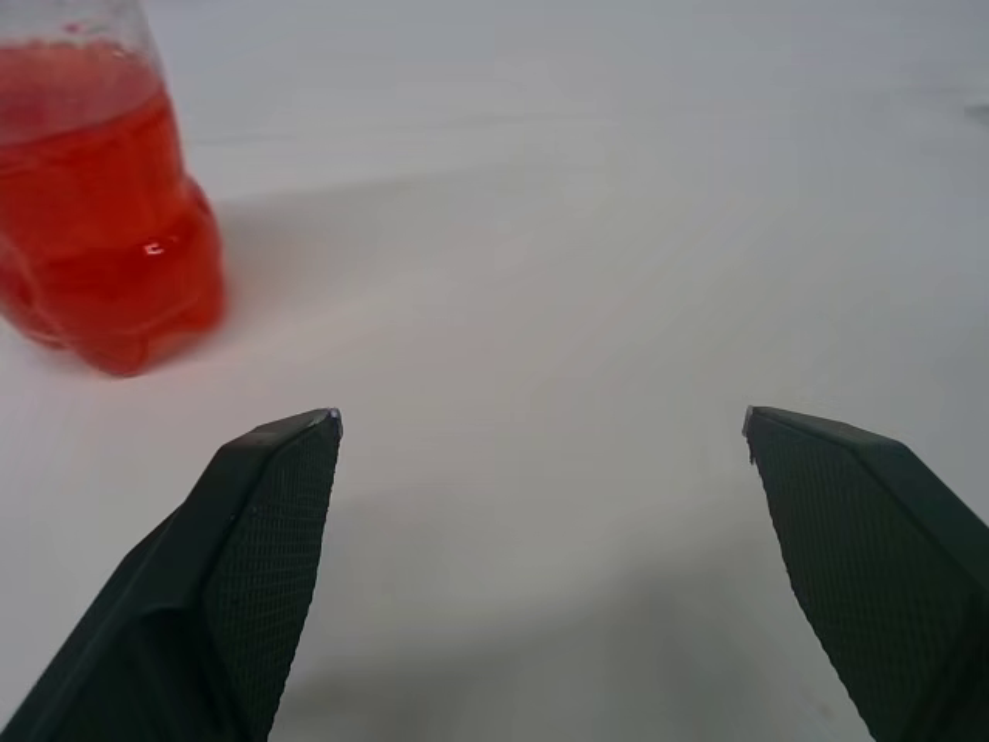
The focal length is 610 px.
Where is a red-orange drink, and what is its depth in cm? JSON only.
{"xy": [108, 228], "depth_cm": 14.2}
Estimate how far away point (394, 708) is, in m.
0.094
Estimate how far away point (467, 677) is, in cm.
10.7
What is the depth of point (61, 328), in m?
0.154
